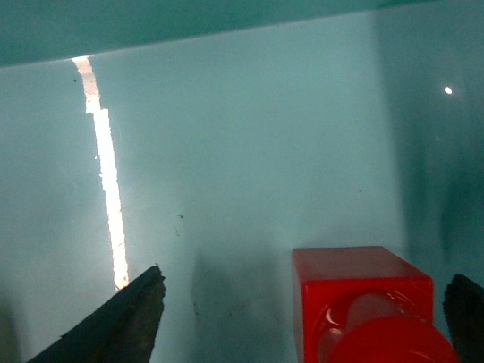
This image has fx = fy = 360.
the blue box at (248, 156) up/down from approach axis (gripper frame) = Up by 2.4 cm.
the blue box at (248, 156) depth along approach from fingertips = 3.3 cm.
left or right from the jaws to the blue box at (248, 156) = Left.
